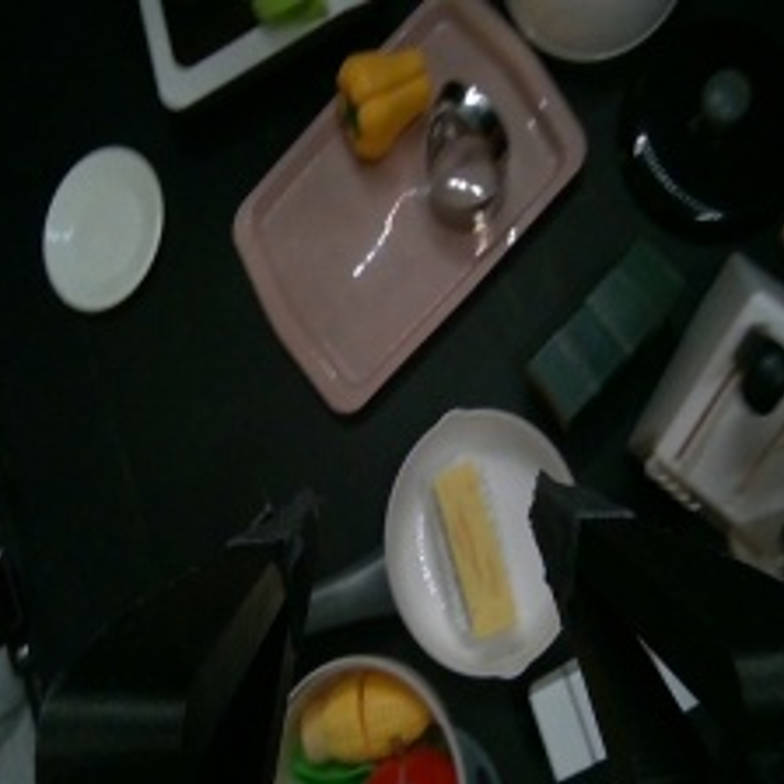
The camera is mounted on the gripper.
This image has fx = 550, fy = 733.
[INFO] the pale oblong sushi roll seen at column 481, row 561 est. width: 1.0in
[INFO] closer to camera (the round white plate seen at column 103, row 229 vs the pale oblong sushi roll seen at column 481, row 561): The pale oblong sushi roll
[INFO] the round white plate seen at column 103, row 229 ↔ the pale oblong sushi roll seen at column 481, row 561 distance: 14.2in
